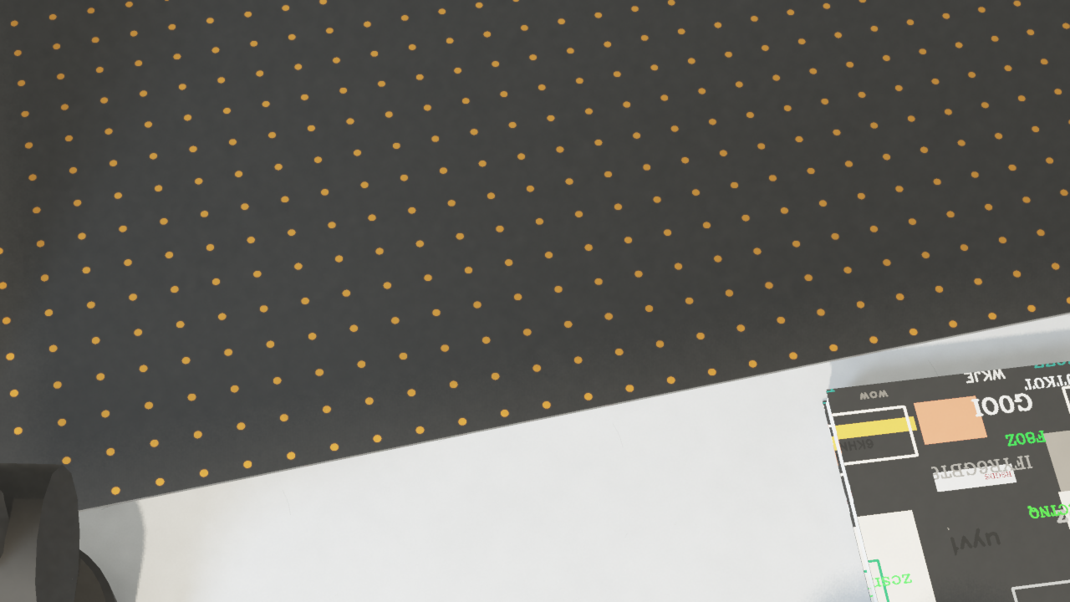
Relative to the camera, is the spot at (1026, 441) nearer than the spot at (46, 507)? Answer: no
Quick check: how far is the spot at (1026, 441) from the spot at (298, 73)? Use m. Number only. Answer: 1.320
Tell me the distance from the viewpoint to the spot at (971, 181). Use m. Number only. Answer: 2.113
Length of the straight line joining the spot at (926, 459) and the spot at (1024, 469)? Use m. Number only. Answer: 0.051
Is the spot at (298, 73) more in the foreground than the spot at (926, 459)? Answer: no
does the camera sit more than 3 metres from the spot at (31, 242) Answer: no
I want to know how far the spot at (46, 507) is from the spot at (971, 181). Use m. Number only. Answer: 1.479
